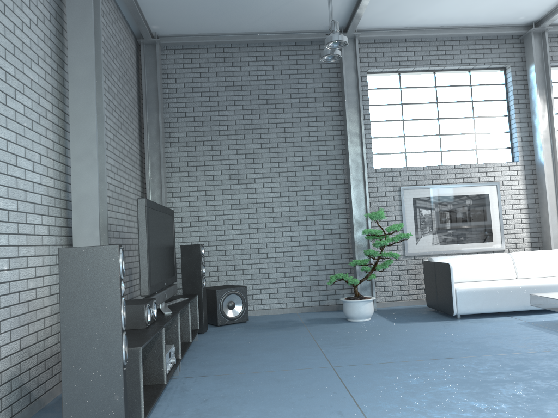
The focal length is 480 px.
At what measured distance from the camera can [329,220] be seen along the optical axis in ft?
22.8

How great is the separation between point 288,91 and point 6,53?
14.8 ft

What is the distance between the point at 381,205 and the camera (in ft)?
23.0

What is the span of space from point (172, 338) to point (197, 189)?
3.25 metres

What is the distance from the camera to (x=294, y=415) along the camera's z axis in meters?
2.84

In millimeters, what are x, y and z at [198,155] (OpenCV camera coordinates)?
(-1151, -768, 6918)

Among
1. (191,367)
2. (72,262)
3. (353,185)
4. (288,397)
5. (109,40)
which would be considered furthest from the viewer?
(353,185)

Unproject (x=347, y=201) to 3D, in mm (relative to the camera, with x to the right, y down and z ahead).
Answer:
(998, -114, 6994)

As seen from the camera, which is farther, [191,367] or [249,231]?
[249,231]

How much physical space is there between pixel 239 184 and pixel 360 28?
2.83 meters

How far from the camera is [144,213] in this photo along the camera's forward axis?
3717 mm

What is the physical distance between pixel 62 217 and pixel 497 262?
520cm

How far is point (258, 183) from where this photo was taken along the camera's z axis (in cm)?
694

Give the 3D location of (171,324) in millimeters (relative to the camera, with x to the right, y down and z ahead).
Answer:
(-878, 940, 3941)

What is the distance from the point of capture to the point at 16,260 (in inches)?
118

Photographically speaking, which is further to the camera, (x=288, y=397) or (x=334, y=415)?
(x=288, y=397)

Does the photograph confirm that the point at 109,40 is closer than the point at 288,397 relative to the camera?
No

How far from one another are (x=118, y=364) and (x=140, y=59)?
19.1 ft

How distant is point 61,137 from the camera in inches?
151

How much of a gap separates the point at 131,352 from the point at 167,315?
45.2 inches

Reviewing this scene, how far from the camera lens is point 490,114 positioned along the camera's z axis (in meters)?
7.42

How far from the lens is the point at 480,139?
738cm

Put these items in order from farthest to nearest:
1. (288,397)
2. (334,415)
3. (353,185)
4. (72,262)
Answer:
(353,185)
(288,397)
(334,415)
(72,262)
